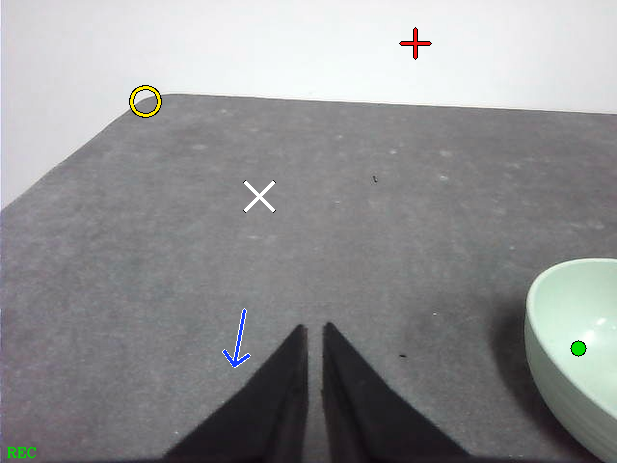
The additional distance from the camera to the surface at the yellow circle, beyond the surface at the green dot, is 40.3cm.
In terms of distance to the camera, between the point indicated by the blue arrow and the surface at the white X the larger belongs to the surface at the white X.
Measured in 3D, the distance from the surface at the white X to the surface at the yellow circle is 36.0cm.
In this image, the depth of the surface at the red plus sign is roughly 65.6cm.
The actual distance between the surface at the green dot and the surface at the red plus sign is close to 52.0cm.
